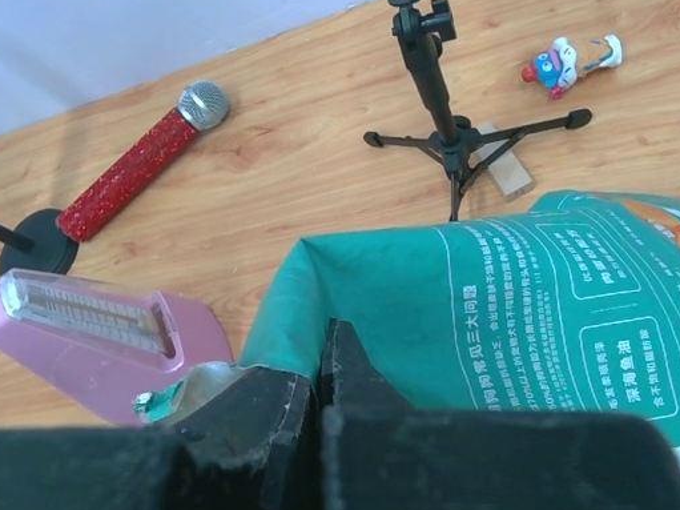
Camera-to-point at (371, 123) range? Tell me briefly. Answer: That's 56.7 centimetres.
Please report the distance between the lens and the point at (373, 45). Tell me briefly. Answer: It's roughly 60.7 centimetres from the lens.
Quick one: the point at (184, 240) or the point at (591, 284), which is farther out from the camera? Tell me briefly. Answer: The more distant is the point at (184, 240).
Now find how far the point at (184, 240) is from the point at (140, 77). Tell me briefly. Answer: They're about 26.2 centimetres apart.
If you measured from the camera, would the point at (385, 79) or the point at (140, 77) be closer? Tell me briefly. Answer: The point at (385, 79), it seems.
Depth reading at the point at (439, 7)? Tell me briefly. Answer: 32.6 centimetres, roughly.
Please give distance of the point at (373, 45) from the point at (371, 123). Tell me briefly. Answer: The distance is about 9.9 centimetres.
